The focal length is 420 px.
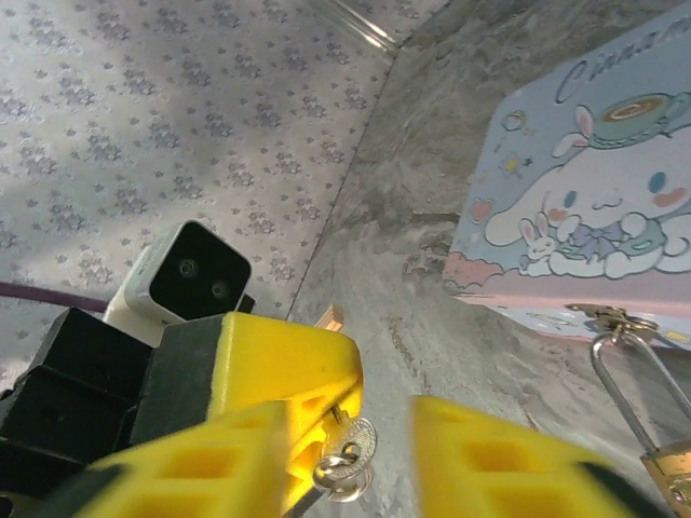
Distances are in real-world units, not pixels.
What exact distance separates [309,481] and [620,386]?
0.164 metres

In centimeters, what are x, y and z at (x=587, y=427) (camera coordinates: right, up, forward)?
(11.9, -8.3, 20.7)

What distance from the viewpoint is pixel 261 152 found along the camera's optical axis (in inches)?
28.42

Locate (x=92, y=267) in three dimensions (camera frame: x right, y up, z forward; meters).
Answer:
(-0.378, -0.011, 0.620)

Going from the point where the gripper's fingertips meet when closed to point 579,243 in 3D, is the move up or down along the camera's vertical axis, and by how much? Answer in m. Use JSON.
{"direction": "up", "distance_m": 0.042}

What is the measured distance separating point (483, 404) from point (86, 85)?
68.5 cm

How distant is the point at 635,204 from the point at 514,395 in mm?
143

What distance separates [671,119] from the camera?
0.500 feet

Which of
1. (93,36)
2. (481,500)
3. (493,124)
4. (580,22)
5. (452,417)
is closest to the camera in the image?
(481,500)

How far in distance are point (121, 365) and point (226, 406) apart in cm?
6.4

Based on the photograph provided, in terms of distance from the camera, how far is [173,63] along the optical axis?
2.184 ft

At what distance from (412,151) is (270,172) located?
11.47 inches

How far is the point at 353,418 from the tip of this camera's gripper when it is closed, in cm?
1.6

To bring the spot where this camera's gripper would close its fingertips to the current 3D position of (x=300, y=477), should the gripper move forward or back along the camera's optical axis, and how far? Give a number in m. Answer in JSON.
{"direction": "forward", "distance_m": 0.026}

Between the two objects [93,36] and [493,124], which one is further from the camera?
[93,36]

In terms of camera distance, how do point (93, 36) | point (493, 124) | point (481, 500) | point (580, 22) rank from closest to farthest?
1. point (481, 500)
2. point (493, 124)
3. point (580, 22)
4. point (93, 36)

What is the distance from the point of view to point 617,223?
15.5 cm

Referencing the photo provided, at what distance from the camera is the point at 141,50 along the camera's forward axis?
648mm

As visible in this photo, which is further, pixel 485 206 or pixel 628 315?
pixel 485 206

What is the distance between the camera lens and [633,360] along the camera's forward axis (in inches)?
7.92

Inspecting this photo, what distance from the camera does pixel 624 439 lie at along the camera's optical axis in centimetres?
19.1

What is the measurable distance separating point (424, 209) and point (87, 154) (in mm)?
508

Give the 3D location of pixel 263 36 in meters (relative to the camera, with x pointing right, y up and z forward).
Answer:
(-0.143, 0.387, 0.724)

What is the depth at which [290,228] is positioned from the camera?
74.3 centimetres

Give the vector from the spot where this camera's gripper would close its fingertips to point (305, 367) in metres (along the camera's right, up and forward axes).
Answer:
(-0.012, 0.007, 0.017)

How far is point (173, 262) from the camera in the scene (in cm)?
17.7
